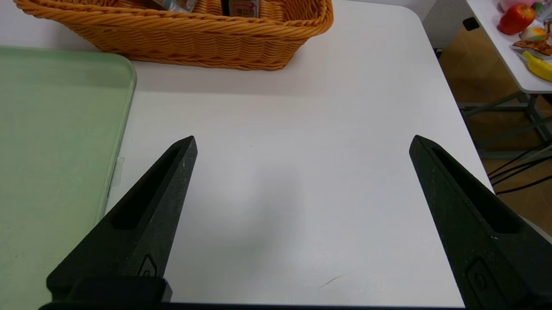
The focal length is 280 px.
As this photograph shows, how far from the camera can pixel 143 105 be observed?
0.314 meters

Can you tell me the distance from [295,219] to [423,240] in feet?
0.426

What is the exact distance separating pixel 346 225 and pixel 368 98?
7.11 inches

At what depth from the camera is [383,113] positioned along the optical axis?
360mm

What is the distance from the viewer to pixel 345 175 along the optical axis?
0.996ft

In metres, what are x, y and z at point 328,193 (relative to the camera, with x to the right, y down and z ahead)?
(0.052, 0.036, 0.290)

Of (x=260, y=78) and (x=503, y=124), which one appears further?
(x=503, y=124)

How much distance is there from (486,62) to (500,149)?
2.215 feet

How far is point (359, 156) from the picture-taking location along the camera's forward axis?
31.9 cm

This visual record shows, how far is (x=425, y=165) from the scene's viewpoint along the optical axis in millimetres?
112

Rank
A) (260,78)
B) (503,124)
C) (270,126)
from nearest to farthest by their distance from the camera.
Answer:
(270,126), (260,78), (503,124)

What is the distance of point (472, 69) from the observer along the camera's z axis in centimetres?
168.8

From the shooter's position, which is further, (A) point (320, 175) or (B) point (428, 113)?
(B) point (428, 113)

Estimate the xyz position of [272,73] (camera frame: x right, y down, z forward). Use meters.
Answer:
(-0.008, -0.112, 0.367)

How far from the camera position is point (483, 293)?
0.249 feet

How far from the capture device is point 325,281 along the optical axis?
0.245 m

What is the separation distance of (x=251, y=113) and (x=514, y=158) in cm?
157.9

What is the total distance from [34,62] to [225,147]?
9.63 inches

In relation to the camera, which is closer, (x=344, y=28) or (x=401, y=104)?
(x=401, y=104)

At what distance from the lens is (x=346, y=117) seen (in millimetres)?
347

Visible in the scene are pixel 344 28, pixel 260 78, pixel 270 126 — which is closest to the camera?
pixel 270 126

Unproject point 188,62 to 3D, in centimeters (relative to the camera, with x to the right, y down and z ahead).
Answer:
(-11.0, -11.9, 34.4)

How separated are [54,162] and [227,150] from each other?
16.3 cm
